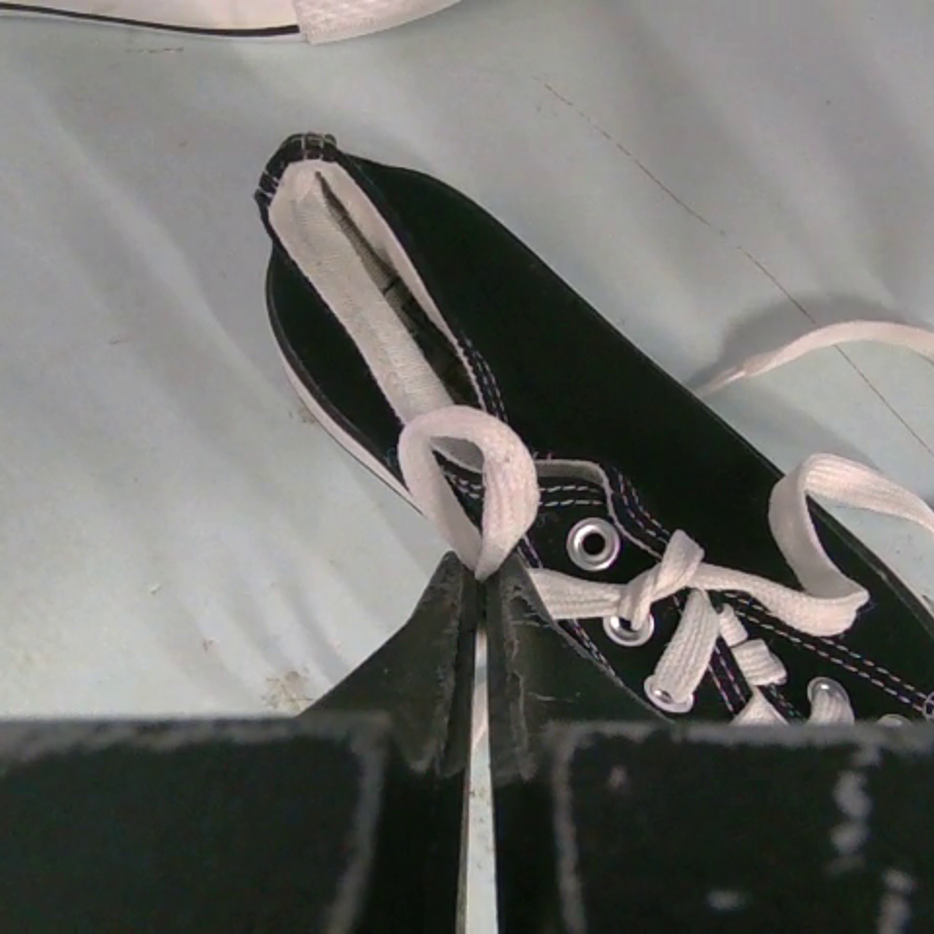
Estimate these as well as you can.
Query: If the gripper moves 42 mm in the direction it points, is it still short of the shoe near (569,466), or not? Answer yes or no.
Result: No.
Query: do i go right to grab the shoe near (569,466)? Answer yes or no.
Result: Yes.
